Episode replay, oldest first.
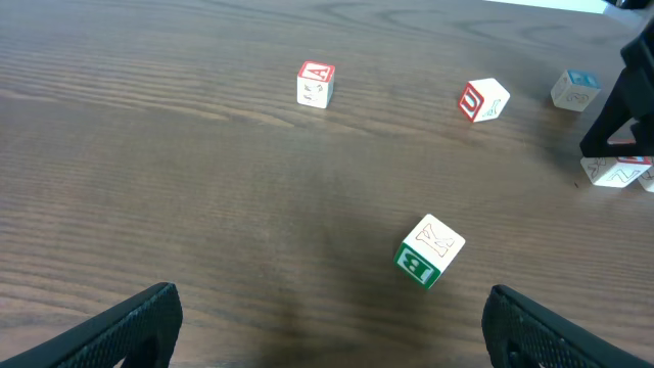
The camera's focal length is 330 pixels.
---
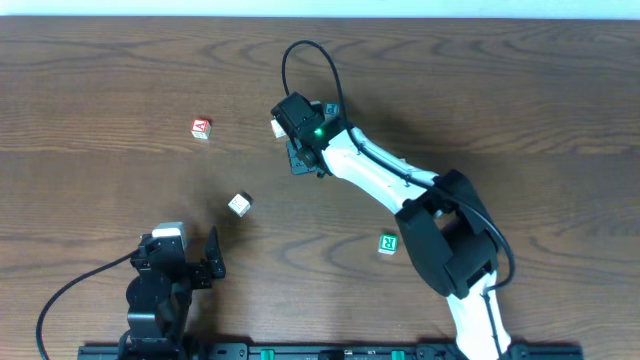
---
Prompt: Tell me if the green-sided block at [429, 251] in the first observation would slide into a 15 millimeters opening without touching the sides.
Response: nope

